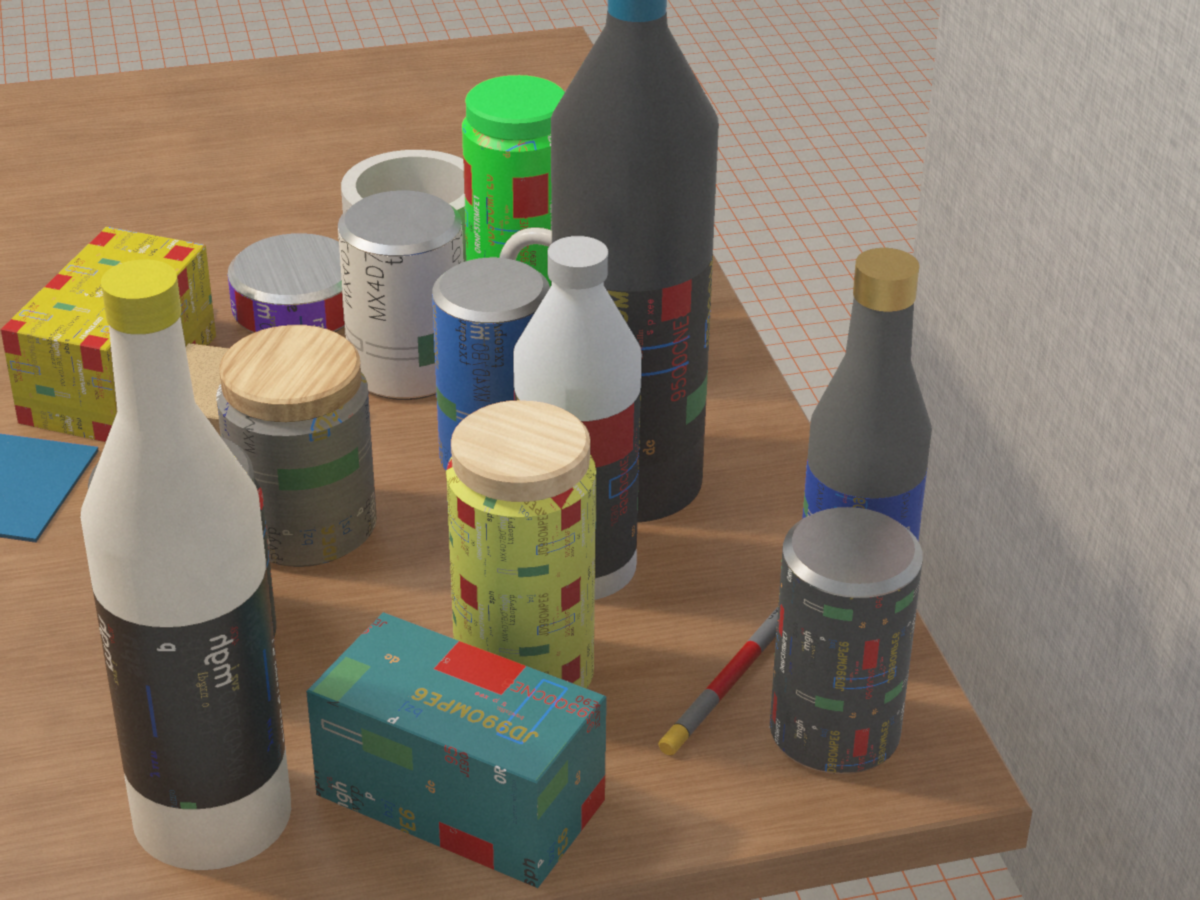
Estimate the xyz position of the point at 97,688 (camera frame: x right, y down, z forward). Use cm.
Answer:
(-25.9, 12.3, 110.7)

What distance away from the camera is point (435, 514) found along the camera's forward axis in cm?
122.8

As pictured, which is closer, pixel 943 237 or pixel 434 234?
pixel 434 234

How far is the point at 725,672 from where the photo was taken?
3.630 feet

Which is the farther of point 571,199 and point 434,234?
point 434,234

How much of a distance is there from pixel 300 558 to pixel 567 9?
7.979 ft

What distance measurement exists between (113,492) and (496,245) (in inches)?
20.36

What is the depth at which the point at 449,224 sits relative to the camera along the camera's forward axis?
127.6cm

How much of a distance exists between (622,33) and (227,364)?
27.5 cm

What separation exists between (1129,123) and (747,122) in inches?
65.28

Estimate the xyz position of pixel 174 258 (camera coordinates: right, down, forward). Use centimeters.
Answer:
(-26.2, -11.8, 132.1)

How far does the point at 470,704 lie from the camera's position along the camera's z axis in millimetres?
998

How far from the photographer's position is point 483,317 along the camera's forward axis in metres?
1.175

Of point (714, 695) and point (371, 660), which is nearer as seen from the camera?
point (371, 660)

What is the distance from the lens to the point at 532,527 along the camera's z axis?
1014 mm

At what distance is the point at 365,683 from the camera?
1009 mm

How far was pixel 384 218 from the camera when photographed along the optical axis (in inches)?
50.45
